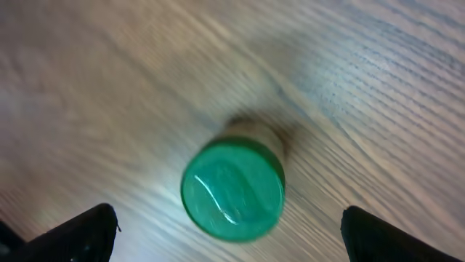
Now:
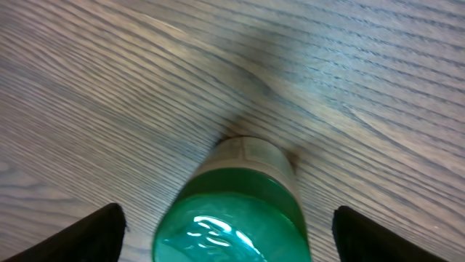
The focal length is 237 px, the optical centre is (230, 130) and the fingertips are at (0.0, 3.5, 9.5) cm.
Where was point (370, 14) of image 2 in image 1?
[368, 54]
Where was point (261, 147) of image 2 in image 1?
[267, 131]
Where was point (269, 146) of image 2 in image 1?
[272, 133]
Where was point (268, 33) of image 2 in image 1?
[292, 49]
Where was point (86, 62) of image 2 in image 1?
[145, 37]
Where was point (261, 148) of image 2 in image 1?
[266, 132]
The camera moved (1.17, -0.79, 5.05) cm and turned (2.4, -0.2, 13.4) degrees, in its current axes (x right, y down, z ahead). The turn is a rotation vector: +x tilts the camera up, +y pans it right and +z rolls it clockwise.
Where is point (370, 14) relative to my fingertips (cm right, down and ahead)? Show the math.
Match in image 1: (368, 54)
Lens distortion: small
With the camera's turn undone = (368, 54) rotated by (-2.4, 0.2, -13.4) degrees = (347, 35)
Shift in x = 347 - 370 = -23 px
Pixels from centre = 347 - 230 = 117 px
Depth = (focal length * move right - pixels from centre * move ahead) / shift = (237 * 1.17 - 117 * 5.05) / (-23) = (277.29 - 590.85) / (-23) = -313.56 / (-23) = 13.6 cm
Right of the camera = (x - centre x) * depth / focal length = (370 - 230) * 13.6 / 237 = 8.0 cm
Down from the camera = (y - centre y) * depth / focal length = (14 - 130) * 13.6 / 237 = -6.7 cm
From the fingertips = (right, down, depth) - fingertips = (8.0, -6.7, 13.6) - (0.0, 3.5, 9.5) = (8.0, -10.2, 4.1) cm
If I closed now, would that point be between the fingertips? no
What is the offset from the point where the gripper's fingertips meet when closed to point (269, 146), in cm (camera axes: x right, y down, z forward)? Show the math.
Match in image 1: (272, 133)
Lens distortion: small
With the camera's turn undone = (272, 133) rotated by (-2.4, 0.2, -13.4) degrees = (274, 133)
Shift in y = 133 - 146 = -13 px
Pixels from centre = 133 - 130 = 3 px
Depth = (focal length * move down - pixels from centre * move ahead) / shift = (237 * (-0.79) - 3 * 5.05) / (-13) = (-187.23 - 15.15) / (-13) = -202.38 / (-13) = 15.6 cm
Right of the camera = (x - centre x) * depth / focal length = (269 - 230) * 15.6 / 237 = 2.6 cm
Down from the camera = (y - centre y) * depth / focal length = (146 - 130) * 15.6 / 237 = 1.1 cm
From the fingertips = (right, down, depth) - fingertips = (2.6, 1.1, 15.6) - (0.0, 3.5, 9.5) = (2.6, -2.4, 6.1) cm
If I closed now, would that point be between the fingertips? no
